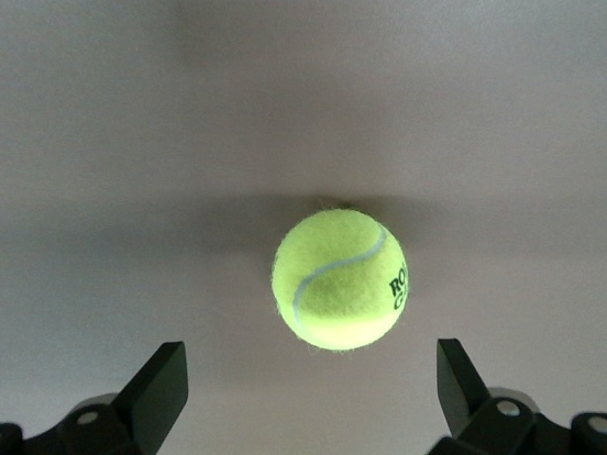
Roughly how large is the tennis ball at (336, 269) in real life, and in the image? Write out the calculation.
Physical size ≈ 6.5 cm
Endpoints: (319, 212), (360, 345)
Size in the image = √((360 − 319)² + (345 − 212)²) = 139 px
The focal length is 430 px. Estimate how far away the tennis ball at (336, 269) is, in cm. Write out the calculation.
Distance = focal length × physical size ÷ size in the image = 430 × 6.5 ÷ 139 = 20.1 cm
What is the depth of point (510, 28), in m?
0.188
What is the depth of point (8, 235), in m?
0.239
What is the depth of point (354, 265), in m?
0.188
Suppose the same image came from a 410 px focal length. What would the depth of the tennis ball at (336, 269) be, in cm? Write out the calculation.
Distance = focal length × physical size ÷ size in the image = 410 × 6.5 ÷ 139 = 19.2 cm
